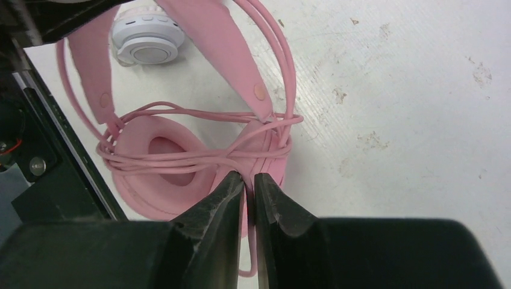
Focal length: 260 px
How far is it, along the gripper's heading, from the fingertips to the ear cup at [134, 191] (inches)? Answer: 1.1
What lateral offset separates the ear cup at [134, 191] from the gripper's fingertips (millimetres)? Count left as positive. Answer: 97
